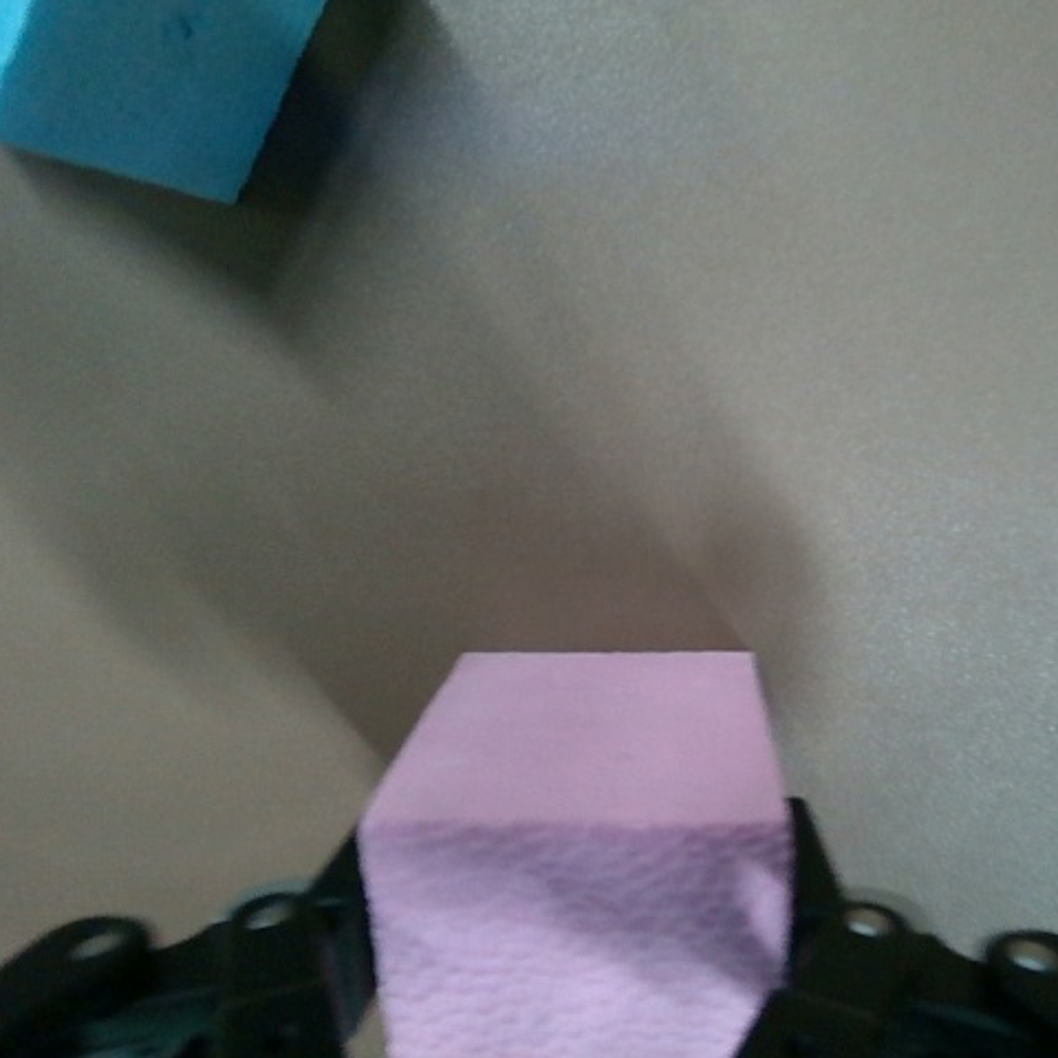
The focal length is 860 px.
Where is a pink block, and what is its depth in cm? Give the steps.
Position in the image: (578, 836)
Edges: (362, 855), (790, 855)
Apparent size = 790 - 362 = 428 px
Physical size ≈ 5.9 cm
Distance from the camera = focal length · physical size / apparent size = 860 · 5.9 / 428 = 11.9 cm
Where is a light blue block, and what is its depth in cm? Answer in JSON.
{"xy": [146, 89], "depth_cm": 11.9}
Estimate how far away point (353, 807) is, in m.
0.186
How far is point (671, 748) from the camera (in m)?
0.137
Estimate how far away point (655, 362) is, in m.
0.160
